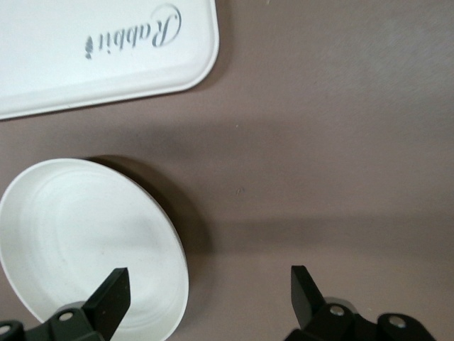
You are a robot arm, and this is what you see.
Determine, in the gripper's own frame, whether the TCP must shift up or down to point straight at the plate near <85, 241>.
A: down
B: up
A

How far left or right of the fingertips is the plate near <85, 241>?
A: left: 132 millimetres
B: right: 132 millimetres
A

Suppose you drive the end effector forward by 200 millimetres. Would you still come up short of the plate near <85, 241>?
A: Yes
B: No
B

